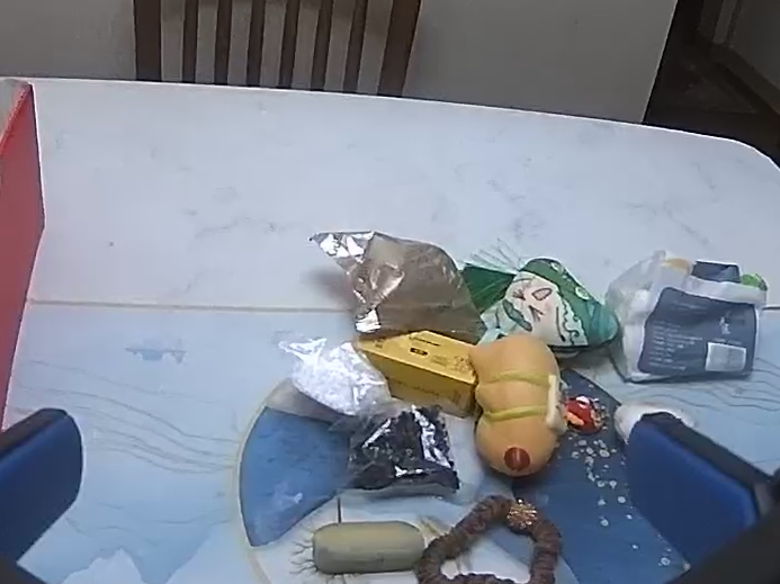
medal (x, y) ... no medal in view
green pouch (x, y) ... x=541, y=306
the foil bag at x=406, y=286 distance to camera (centimeters) ... 49.5
orange gourd toy pixel ... x=519, y=402
